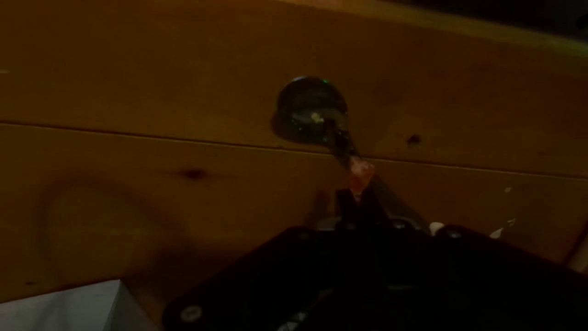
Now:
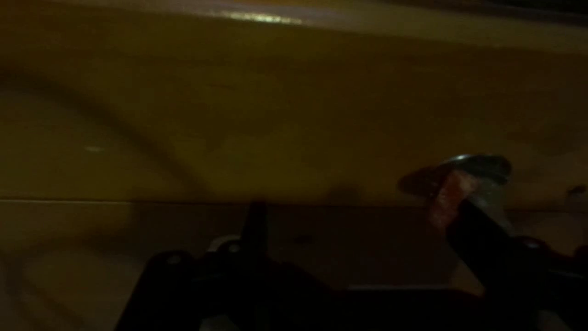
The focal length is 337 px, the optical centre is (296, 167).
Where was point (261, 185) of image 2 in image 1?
[152, 118]
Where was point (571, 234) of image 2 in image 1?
[422, 184]
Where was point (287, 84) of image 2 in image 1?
[161, 28]
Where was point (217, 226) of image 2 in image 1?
[118, 156]
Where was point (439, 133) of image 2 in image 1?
[290, 80]
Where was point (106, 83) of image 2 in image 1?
[15, 16]
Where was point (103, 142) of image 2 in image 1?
[14, 68]
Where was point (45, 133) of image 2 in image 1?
out of view
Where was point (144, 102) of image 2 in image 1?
[47, 34]
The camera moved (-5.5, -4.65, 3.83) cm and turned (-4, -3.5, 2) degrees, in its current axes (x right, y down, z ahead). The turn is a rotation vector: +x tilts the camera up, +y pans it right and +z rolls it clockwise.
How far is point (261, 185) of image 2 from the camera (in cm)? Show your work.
Same point in image 1: (152, 118)
Lens distortion: small
With the camera's turn undone = (152, 118) rotated by (4, 3.5, -2) degrees = (172, 100)
Disparity in x = 172 - 261 = -89 px
Pixels from centre = 172 - 296 = -124 px
Depth = (focal length × move right - pixels from centre × move ahead) / disparity = (337 × (-5.5) - (-124) × 3.83) / (-89) = (-1853.5 - (-474.92)) / (-89) = -1378.58 / (-89) = 15.5 cm
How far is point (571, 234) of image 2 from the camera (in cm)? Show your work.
Same point in image 1: (422, 184)
Lens distortion: small
With the camera's turn undone = (422, 184) rotated by (4, 3.5, -2) degrees = (446, 156)
Disparity in x = 446 - 571 = -125 px
Pixels from centre = 446 - 296 = 150 px
Depth = (focal length × move right - pixels from centre × move ahead) / disparity = (337 × (-5.5) - 150 × 3.83) / (-125) = (-1853.5 - 574.5) / (-125) = -2428 / (-125) = 19.4 cm
